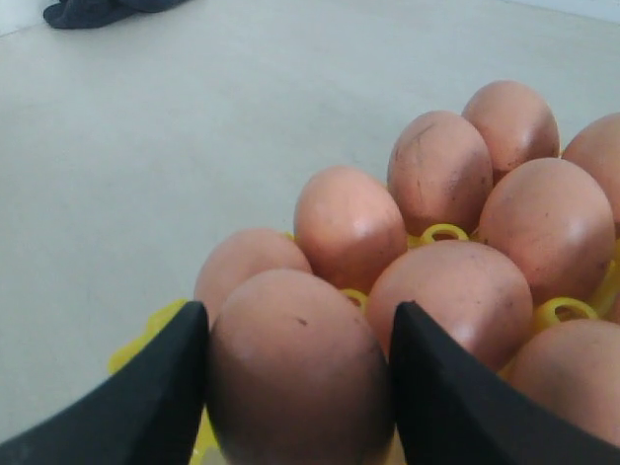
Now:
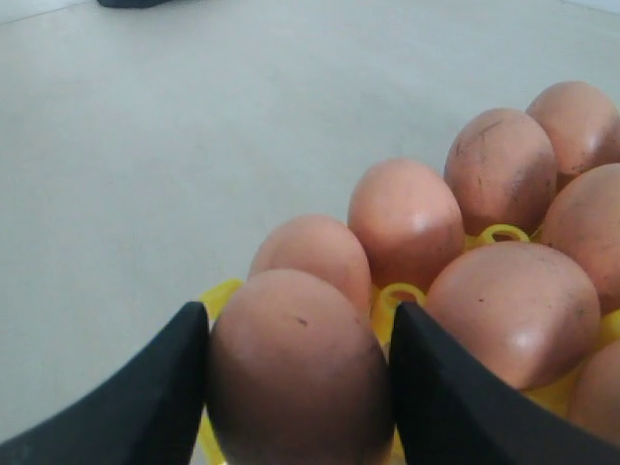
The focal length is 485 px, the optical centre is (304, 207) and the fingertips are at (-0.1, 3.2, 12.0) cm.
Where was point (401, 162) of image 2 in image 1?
[341, 169]
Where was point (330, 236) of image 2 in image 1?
[274, 247]
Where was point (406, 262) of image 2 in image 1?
[349, 267]
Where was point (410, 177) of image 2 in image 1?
[349, 183]
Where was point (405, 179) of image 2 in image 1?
[345, 186]
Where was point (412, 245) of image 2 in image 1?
[354, 250]
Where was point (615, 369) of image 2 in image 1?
[545, 357]
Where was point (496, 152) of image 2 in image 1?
[431, 154]
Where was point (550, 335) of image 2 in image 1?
[480, 329]
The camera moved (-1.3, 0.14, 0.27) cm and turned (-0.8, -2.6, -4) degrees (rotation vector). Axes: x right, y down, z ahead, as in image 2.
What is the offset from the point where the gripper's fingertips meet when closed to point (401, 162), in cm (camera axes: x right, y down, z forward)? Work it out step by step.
Same point in image 1: (341, 169)
Lens distortion: small
Corrected for the turn = (341, 169) rotated by (0.8, 2.6, 4) degrees = (366, 165)
Shift in x = 366 − 401 = -35 px
Pixels from centre = 366 − 304 = 62 px
Depth = (focal length × move right − pixels from centre × move ahead) / shift = (485 × (-1.3) − 62 × 0.27) / (-35) = (-630.5 − 16.74) / (-35) = -647.24 / (-35) = 18.5 cm
Right of the camera = (x − centre x) × depth / focal length = (401 − 304) × 18.5 / 485 = 3.7 cm
Down from the camera = (y − centre y) × depth / focal length = (162 − 207) × 18.5 / 485 = -1.7 cm
Offset = (right, down, depth) − fingertips = (3.7, -1.7, 18.5) − (-0.1, 3.2, 12.0) = (3.8, -4.9, 6.5) cm
Would closing now pinch that exact spot? no
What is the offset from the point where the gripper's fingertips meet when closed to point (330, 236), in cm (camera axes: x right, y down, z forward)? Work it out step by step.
Same point in image 1: (274, 247)
Lens distortion: small
Corrected for the turn = (274, 247) rotated by (0.8, 2.6, 4) degrees = (294, 239)
Shift in x = 294 − 330 = -36 px
Pixels from centre = 294 − 304 = -10 px
Depth = (focal length × move right − pixels from centre × move ahead) / shift = (485 × (-1.3) − (-10) × 0.27) / (-36) = (-630.5 − (-2.7)) / (-36) = -627.8 / (-36) = 17.4 cm
Right of the camera = (x − centre x) × depth / focal length = (330 − 304) × 17.4 / 485 = 0.9 cm
Down from the camera = (y − centre y) × depth / focal length = (236 − 207) × 17.4 / 485 = 1.0 cm
Offset = (right, down, depth) − fingertips = (0.9, 1.0, 17.4) − (-0.1, 3.2, 12.0) = (1.0, -2.2, 5.4) cm
Would closing now pinch that exact spot? no
